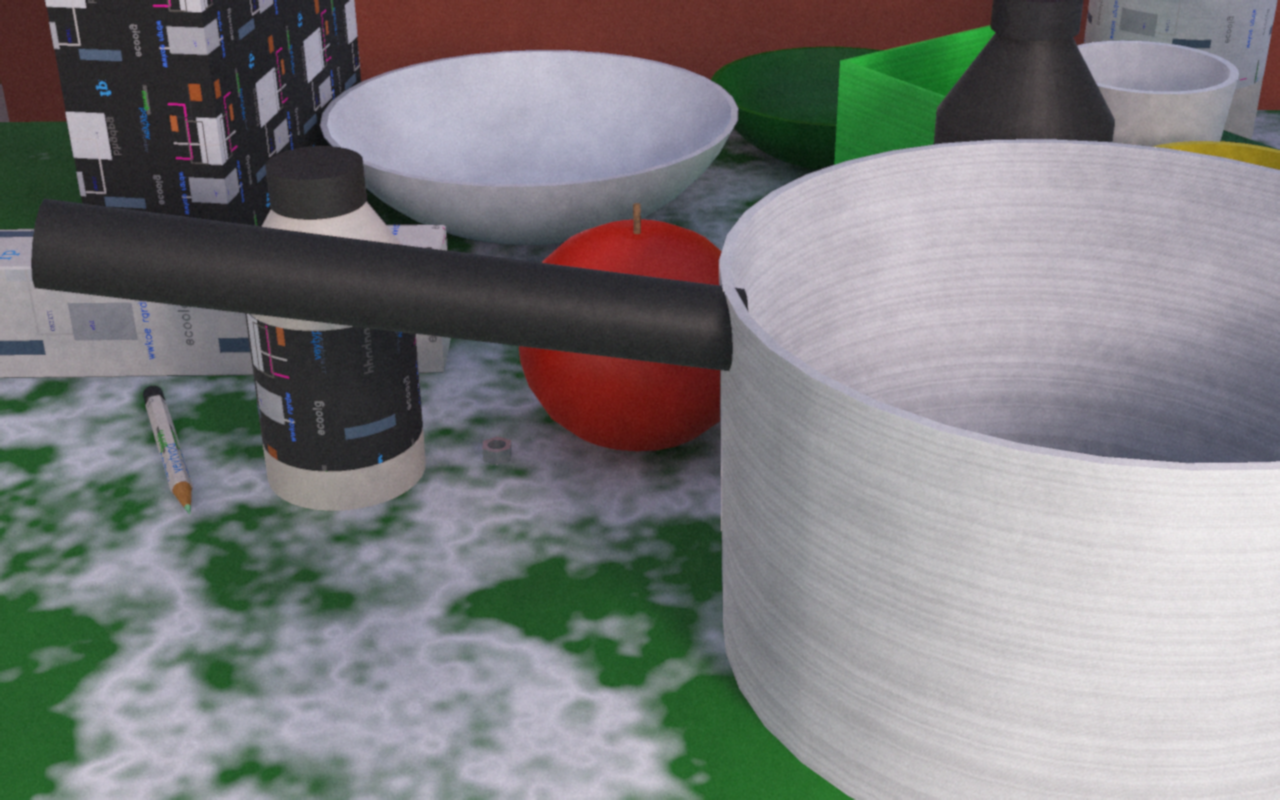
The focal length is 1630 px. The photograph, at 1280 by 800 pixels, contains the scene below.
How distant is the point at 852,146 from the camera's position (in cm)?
68.8

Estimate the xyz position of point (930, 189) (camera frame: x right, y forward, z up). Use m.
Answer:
(0.091, 0.509, 0.066)

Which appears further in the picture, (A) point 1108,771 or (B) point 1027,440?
(B) point 1027,440

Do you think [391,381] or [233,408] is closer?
[391,381]

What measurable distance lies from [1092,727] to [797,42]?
31.25 inches

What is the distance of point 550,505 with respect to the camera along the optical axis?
0.54 m

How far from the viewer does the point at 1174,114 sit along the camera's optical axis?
1.956 feet

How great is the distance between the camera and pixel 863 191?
1.634 feet

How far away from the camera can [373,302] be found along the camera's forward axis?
395 mm

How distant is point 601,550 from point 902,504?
168 millimetres

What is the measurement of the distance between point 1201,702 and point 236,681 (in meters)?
0.26

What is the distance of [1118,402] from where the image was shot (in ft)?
1.77

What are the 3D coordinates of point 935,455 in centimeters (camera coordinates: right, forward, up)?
(6.4, 35.3, -1.2)

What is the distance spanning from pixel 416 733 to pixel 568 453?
0.498ft

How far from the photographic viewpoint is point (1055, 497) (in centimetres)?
34.5

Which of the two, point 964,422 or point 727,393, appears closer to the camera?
point 727,393

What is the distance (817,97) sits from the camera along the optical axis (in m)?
0.87

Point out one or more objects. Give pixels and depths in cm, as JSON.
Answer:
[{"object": "bottle", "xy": [333, 373], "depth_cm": 51.3}, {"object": "pencil", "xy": [168, 446], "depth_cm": 56.1}]
